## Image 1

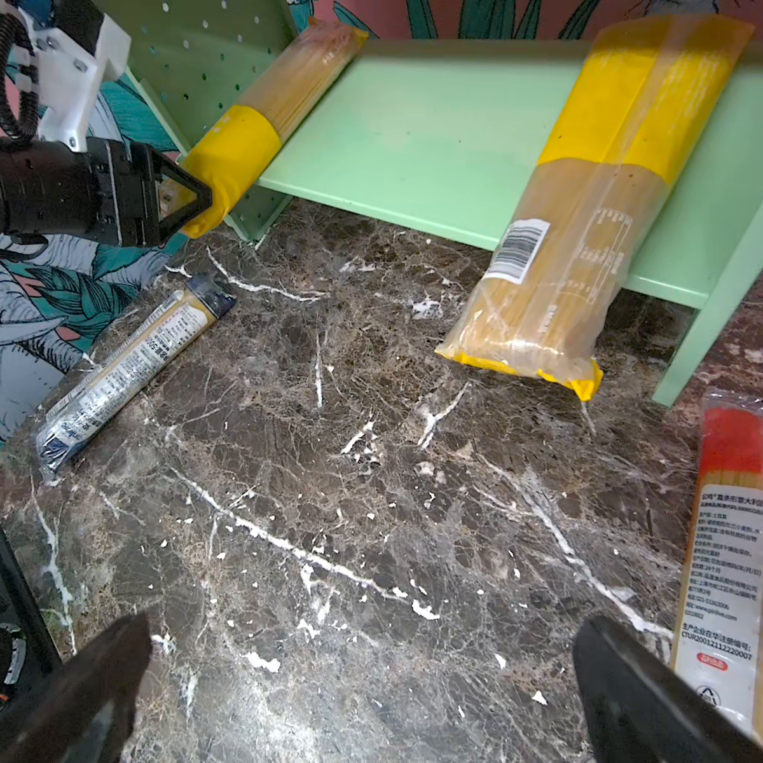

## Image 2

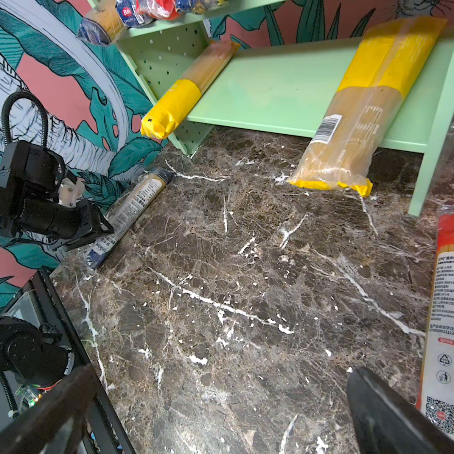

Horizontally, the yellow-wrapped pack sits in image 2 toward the right.
